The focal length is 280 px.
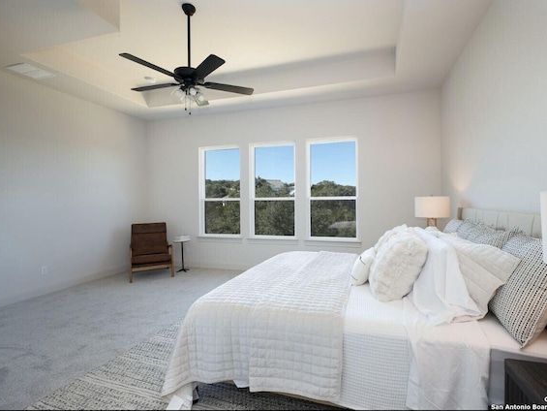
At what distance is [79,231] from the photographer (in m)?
4.36

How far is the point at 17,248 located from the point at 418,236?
4.50 metres

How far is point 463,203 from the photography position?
3001 millimetres

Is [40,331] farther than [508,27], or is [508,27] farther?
[40,331]

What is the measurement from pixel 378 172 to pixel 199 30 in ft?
9.63

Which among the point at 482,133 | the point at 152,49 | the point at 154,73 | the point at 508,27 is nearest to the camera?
the point at 508,27

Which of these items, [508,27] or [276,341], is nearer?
[276,341]

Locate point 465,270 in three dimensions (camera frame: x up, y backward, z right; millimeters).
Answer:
(-346, -1447, 1018)

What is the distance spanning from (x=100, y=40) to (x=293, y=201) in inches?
128

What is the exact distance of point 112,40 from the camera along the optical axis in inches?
127

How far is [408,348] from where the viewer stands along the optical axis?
1.27 metres

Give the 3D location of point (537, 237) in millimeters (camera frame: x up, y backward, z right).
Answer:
(-187, -1551, 1521)

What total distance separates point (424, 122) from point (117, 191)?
16.5 feet

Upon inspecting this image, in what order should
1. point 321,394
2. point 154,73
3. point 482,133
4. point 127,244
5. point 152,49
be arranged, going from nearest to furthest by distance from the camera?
point 321,394 → point 482,133 → point 152,49 → point 154,73 → point 127,244

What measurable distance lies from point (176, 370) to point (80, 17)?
2805 mm

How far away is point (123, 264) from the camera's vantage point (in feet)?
16.6

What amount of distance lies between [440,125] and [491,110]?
173 centimetres

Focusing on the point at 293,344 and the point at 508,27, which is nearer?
the point at 293,344

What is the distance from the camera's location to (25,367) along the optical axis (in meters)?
2.11

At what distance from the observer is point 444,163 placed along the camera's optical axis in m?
3.70

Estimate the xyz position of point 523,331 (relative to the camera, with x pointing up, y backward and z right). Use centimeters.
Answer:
(-55, -118, 109)

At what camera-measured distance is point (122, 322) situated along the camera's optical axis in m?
2.87

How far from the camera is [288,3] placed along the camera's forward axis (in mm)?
2547
